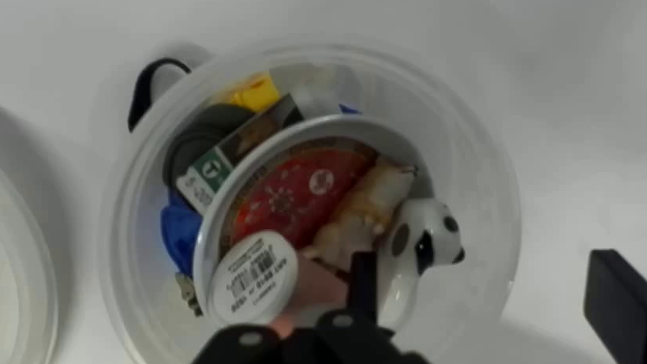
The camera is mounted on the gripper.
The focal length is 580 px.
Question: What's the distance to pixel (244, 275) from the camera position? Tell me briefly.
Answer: Close to 0.166 m.

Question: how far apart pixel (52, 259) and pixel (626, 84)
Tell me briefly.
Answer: Around 0.246 m, point to point.

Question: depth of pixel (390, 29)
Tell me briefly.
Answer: Roughly 0.227 m.

